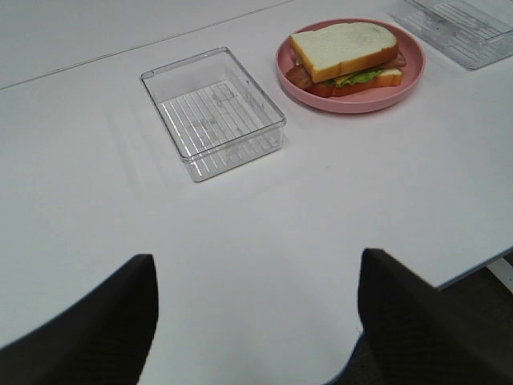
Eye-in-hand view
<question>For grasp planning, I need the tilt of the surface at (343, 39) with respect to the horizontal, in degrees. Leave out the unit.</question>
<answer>1</answer>
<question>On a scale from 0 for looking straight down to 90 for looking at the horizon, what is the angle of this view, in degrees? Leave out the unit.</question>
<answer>39</answer>
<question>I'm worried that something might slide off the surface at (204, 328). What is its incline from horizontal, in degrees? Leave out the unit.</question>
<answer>0</answer>
